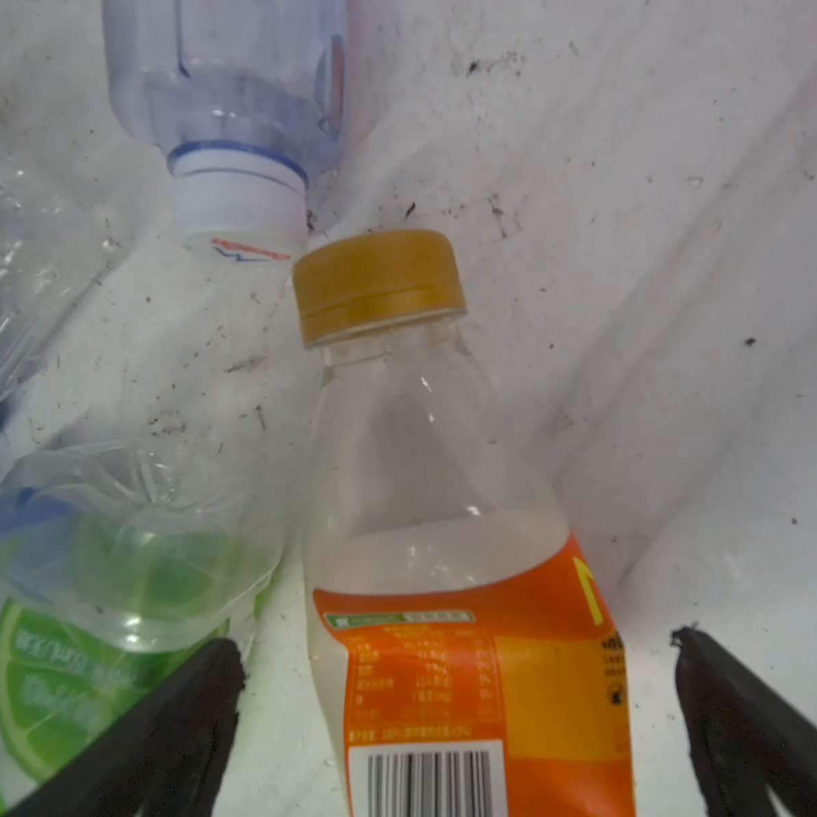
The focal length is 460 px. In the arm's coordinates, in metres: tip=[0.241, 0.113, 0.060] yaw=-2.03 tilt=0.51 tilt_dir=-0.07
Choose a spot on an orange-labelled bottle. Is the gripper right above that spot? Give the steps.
Orange-labelled bottle: at (443, 566)
Spot straight below the gripper: (458, 625)
Gap right in the picture ~ -0.003 m
Gap up in the picture ~ 0.014 m
Picture right, in the arm's axes = (cos(yaw), sin(yaw)) = (cos(-2.03), sin(-2.03)) = (-0.443, -0.896)
Picture up, in the arm's axes = (-sin(yaw), cos(yaw)) = (0.896, -0.443)
Move = gap right * picture right + gap up * picture up = -0.003 * (-0.443, -0.896) + 0.014 * (0.896, -0.443) = (0.014, -0.004) m
Goal = tip + move = (0.241, 0.113) + (0.014, -0.004) = (0.255, 0.109) m
Length of the move = sqrt(0.014**2 + (-0.004)**2) = 0.015 m
Lined up (within 0.02 m)? 0.015 < 0.02, so yes
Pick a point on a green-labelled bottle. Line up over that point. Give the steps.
Green-labelled bottle: at (89, 637)
Spot straight below the gripper: (458, 625)
Gap right in the picture ~ -0.077 m
Gap up in the picture ~ 0.001 m
Picture right, in the arm's axes = (cos(yaw), sin(yaw)) = (cos(-2.03), sin(-2.03)) = (-0.443, -0.896)
Picture up, in the arm's axes = (-sin(yaw), cos(yaw)) = (0.896, -0.443)
Move = gap right * picture right + gap up * picture up = -0.077 * (-0.443, -0.896) + 0.001 * (0.896, -0.443) = (0.035, 0.069) m
Goal = tip + move = (0.241, 0.113) + (0.035, 0.069) = (0.276, 0.182) m
Length of the move = sqrt(0.035**2 + 0.069**2) = 0.077 m
Lined up before the move (within 0.02 m)? 0.077 >= 0.02, so no
